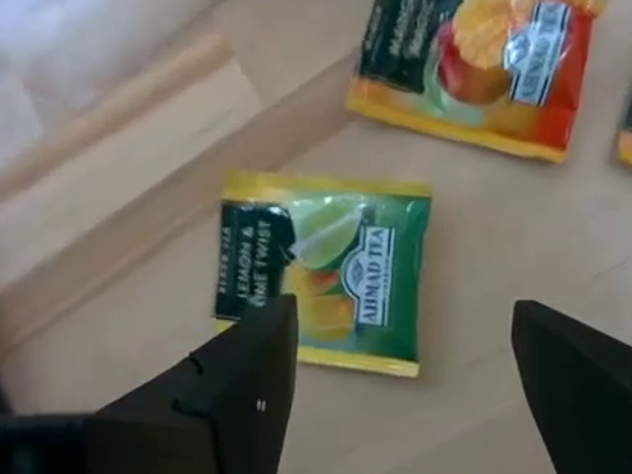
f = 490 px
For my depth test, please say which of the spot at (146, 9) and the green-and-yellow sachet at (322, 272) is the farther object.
the spot at (146, 9)
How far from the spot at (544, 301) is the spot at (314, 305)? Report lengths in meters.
approximately 0.08 metres
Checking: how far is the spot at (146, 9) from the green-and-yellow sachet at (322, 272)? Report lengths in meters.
approximately 0.12 metres
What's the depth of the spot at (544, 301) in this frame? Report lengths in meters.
approximately 0.16 metres
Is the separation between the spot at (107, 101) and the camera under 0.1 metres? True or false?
false
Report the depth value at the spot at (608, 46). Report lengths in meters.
approximately 0.15 metres
